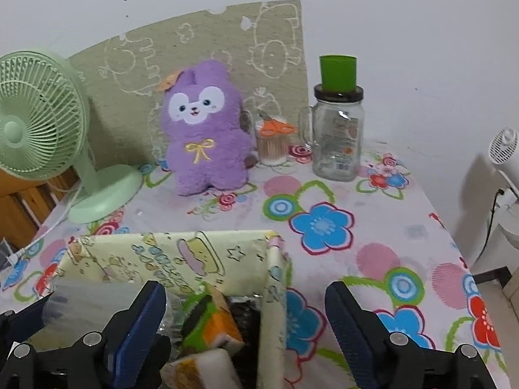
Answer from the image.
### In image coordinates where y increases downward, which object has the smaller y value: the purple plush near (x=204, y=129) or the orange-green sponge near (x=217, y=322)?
The purple plush.

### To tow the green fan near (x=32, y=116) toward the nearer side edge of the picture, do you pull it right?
No.

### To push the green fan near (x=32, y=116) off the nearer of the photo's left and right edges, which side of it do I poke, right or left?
Right.

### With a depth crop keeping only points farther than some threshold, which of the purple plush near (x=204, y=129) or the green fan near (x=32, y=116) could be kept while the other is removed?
The purple plush.

